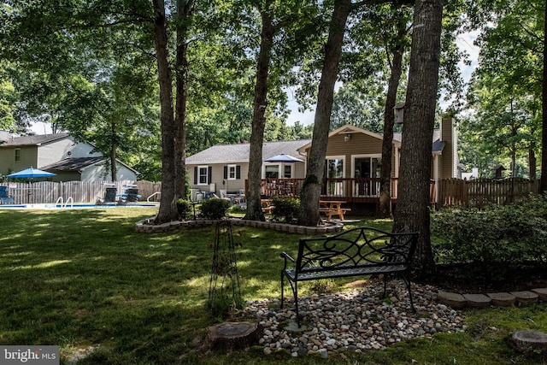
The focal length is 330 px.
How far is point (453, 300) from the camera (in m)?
3.51
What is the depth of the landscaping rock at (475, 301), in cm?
349.6
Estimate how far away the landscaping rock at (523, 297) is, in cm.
361.5
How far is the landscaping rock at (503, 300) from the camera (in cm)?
353.7
